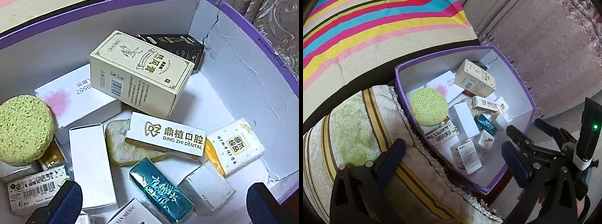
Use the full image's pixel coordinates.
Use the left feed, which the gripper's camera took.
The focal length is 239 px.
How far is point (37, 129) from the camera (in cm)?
21.6
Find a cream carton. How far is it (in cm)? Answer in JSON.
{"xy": [141, 72], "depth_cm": 22.4}
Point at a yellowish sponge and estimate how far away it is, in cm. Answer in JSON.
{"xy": [119, 147], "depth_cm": 24.2}
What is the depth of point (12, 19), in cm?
21.6
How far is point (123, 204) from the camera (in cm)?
23.7
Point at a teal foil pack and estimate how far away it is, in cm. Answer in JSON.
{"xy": [162, 191], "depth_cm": 22.0}
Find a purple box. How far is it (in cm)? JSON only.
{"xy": [295, 84], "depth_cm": 20.9}
